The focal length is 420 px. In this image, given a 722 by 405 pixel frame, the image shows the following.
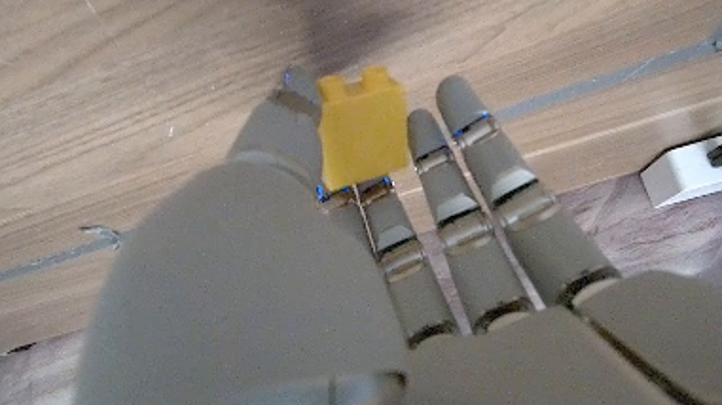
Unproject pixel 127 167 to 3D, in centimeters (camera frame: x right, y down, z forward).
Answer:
(-13.7, -1.8, 25.1)

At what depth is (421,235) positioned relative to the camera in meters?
0.55

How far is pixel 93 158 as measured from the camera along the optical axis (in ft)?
0.77

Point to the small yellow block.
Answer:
(359, 120)

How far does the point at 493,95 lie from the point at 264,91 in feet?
0.47

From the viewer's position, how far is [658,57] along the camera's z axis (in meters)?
0.28

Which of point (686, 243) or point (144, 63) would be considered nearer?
point (144, 63)

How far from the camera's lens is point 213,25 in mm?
172

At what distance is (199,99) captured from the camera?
0.689 ft

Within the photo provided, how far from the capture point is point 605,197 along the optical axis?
20.46 inches

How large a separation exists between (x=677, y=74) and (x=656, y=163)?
212 mm

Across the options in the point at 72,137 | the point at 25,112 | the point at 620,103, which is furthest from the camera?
the point at 620,103

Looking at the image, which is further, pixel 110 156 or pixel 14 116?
pixel 110 156

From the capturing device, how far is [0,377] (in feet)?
2.16

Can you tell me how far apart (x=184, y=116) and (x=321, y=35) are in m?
0.08

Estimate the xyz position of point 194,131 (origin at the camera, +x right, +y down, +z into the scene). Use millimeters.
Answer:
(-91, -35, 234)

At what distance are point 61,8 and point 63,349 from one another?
0.66 meters

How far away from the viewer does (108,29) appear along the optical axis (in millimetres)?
162
